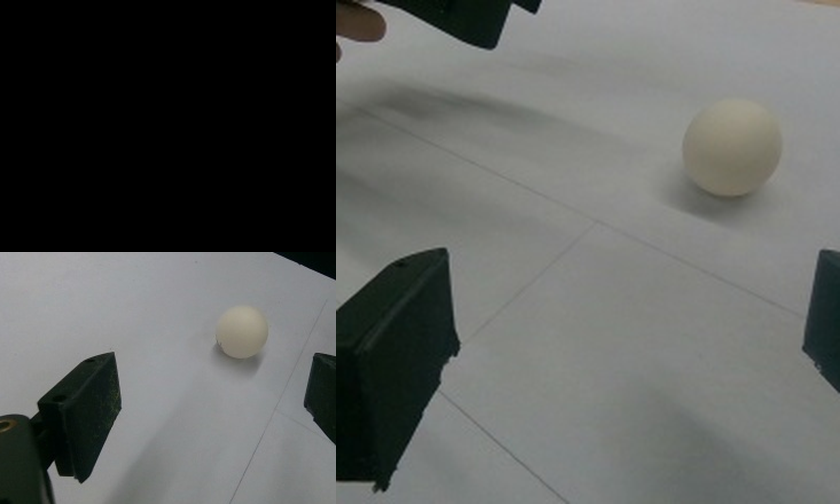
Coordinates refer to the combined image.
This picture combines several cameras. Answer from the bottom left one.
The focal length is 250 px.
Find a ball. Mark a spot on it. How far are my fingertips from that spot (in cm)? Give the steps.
Where the fingertips would meet: pixel (208, 379), depth ≈ 10.8 cm
Ball: pixel (241, 330), depth ≈ 17.4 cm
Forward = object depth - fingertip depth = 17.4 - 10.8 = 6.6 cm
Right of the fingertips ≈ 2.6 cm
Down from the fingertips ≈ -3.7 cm
Distance = √(forward² + right² + down²) = √(6.6² + 2.6² + (-3.7)²) = 8.0 cm
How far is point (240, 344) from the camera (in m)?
0.178
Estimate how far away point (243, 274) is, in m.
0.294
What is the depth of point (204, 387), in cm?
18.0
